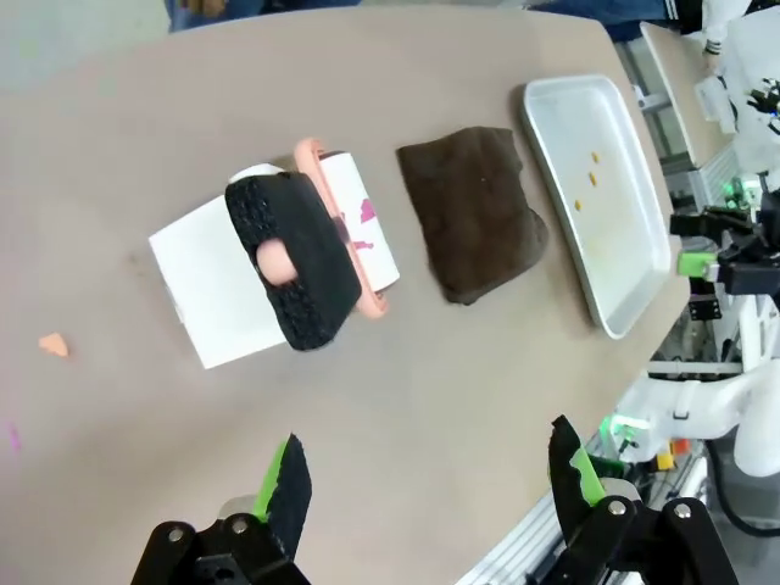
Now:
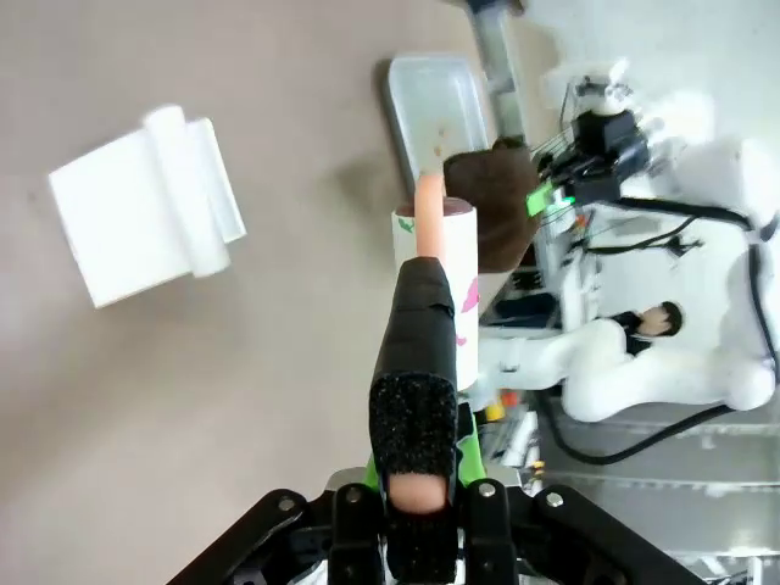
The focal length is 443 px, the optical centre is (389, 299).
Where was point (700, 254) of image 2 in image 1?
out of view
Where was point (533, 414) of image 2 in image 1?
[704, 461]
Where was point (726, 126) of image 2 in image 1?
out of view
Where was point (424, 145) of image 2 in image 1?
[576, 174]
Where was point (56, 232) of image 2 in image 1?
[161, 294]
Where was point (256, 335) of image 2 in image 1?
[387, 395]
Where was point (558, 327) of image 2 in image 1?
[737, 360]
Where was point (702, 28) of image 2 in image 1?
out of view
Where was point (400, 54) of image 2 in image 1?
[535, 79]
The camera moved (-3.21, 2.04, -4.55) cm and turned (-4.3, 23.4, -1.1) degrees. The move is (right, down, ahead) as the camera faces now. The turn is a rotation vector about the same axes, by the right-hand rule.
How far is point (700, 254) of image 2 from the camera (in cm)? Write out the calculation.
Same point in image 1: out of view, so can't triangulate
Estimated depth ≈ 288.6 cm
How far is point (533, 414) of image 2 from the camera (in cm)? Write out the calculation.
Same point in image 1: (704, 461)
Lens distortion: too large to triangulate
Estimated depth ≈ 131.1 cm
